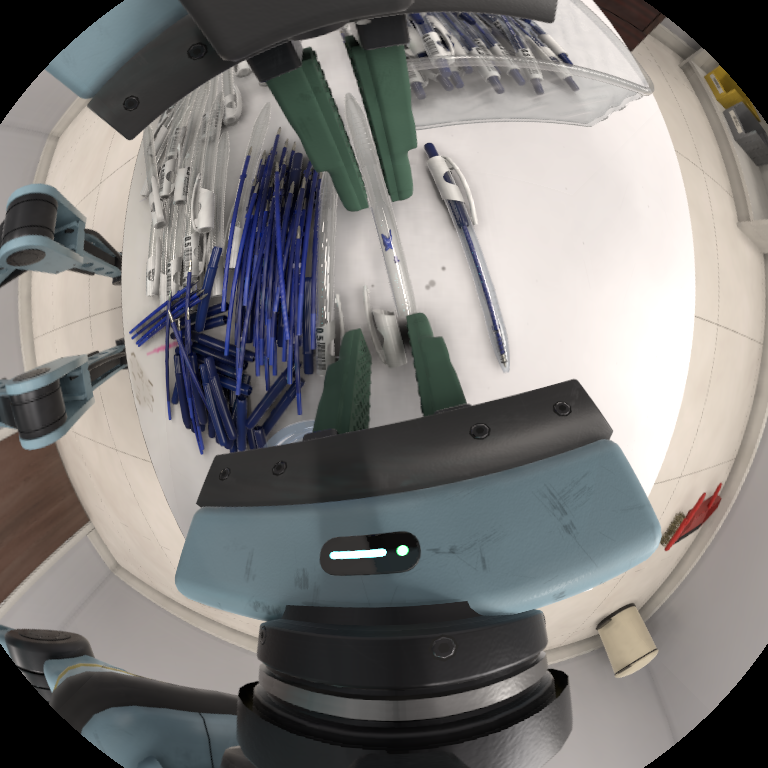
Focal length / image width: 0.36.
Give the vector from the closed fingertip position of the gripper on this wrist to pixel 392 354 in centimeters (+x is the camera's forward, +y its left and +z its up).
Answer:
(-0.4, -0.2, -1.0)

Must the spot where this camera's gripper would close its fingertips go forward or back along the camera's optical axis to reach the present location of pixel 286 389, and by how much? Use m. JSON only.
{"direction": "forward", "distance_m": 0.021}

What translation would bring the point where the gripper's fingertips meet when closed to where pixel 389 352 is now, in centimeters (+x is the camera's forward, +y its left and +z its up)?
(-0.3, -0.1, -0.9)

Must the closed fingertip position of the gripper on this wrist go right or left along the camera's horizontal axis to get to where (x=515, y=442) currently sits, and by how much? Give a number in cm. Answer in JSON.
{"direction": "right", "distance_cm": 2.5}

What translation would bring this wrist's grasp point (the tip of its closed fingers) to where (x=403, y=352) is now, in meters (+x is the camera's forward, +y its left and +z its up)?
(-0.001, -0.008, -0.009)

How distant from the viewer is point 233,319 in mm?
162

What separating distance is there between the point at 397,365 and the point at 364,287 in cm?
4.6

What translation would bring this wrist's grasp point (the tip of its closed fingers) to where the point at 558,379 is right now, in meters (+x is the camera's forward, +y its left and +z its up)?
(0.002, -0.107, -0.023)

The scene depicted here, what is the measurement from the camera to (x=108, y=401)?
0.631 metres

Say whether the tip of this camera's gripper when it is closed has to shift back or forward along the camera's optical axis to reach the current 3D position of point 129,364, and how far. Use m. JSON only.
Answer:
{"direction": "forward", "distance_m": 0.032}

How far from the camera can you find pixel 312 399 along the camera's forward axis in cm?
17.1

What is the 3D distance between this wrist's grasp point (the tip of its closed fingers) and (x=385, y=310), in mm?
15

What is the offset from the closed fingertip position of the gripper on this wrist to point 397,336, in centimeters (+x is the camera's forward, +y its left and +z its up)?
(-0.5, -0.5, -0.1)

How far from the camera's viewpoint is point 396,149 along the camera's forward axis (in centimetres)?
7.5

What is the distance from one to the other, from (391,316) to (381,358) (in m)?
0.024

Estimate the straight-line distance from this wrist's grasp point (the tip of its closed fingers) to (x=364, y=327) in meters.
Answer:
0.016

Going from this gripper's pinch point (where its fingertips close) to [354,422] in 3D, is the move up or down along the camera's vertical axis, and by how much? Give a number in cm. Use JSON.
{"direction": "down", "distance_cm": 3.9}

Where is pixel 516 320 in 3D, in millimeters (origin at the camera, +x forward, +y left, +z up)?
(146, -76, 37)

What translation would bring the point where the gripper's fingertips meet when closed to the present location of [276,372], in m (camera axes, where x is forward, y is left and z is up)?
(0.013, 0.068, -0.019)

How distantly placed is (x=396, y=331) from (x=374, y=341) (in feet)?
0.047
